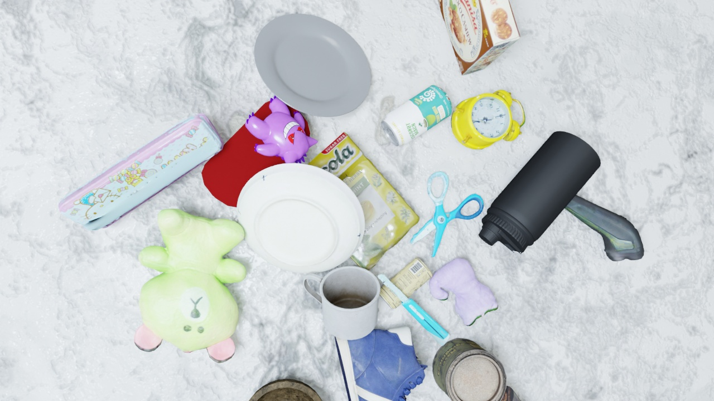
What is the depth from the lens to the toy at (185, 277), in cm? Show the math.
Edge pixels: (188, 212), (188, 352)
Real size across the view ≈ 19.4 cm
Size in pixels = 352 - 212 = 140 px
Focal length ≈ 510 px
Distance from the camera = focal length × real size / size in pixels = 510 × 19.4 / 140 = 70.7 cm
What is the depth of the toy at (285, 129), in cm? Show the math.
Edge pixels: (246, 121), (305, 160)
Real size across the view ≈ 9.8 cm
Size in pixels = √((305 - 246)² + (160 - 121)²) = 71 px
Distance from the camera = focal length × real size / size in pixels = 510 × 9.8 / 71 = 70.4 cm
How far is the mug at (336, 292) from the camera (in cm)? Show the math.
Edge pixels: (304, 287), (380, 287)
Real size across the view ≈ 10.9 cm
Size in pixels = 380 - 304 = 76 px
Distance from the camera = focal length × real size / size in pixels = 510 × 10.9 / 76 = 73.1 cm
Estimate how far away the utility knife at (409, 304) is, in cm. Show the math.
Edge pixels: (378, 275), (447, 340)
Real size across the view ≈ 14.0 cm
Size in pixels = √((447 - 378)² + (340 - 275)²) = 95 px
Distance from the camera = focal length × real size / size in pixels = 510 × 14.0 / 95 = 75.2 cm
